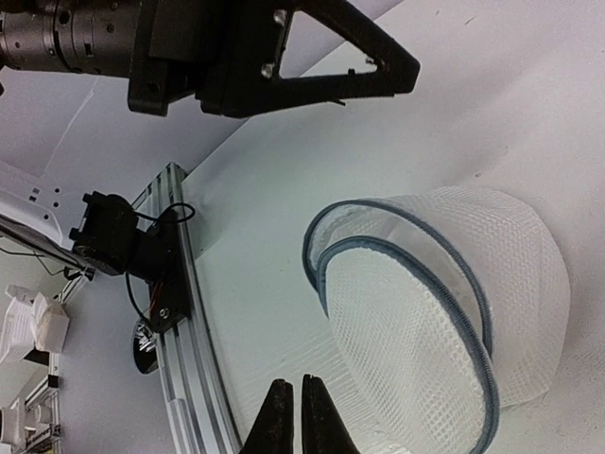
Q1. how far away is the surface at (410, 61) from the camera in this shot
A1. It's about 123 millimeters away.

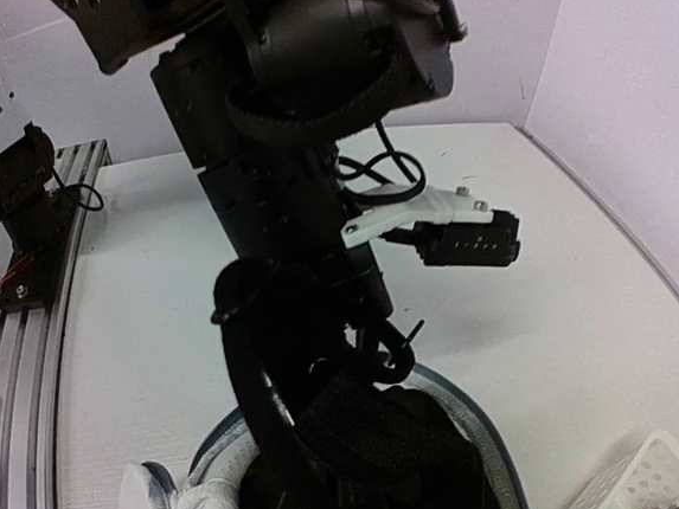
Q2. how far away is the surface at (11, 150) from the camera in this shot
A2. It's about 281 millimeters away.

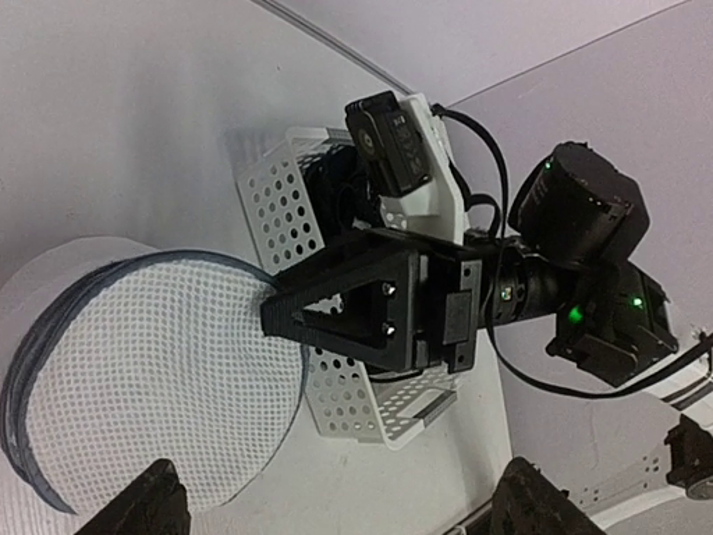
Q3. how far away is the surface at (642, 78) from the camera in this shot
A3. It's about 722 millimeters away.

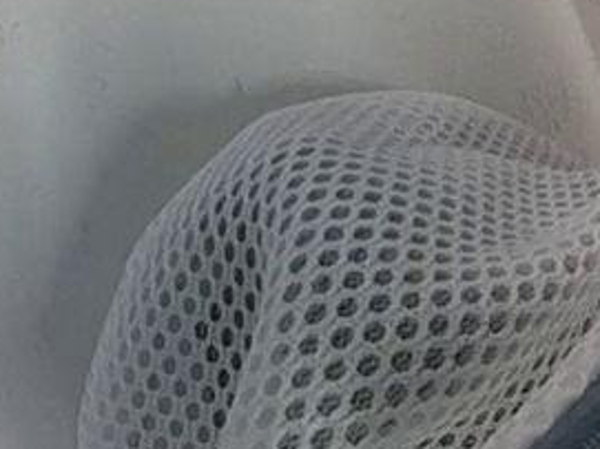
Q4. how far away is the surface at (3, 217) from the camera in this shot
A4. It's about 157 millimeters away.

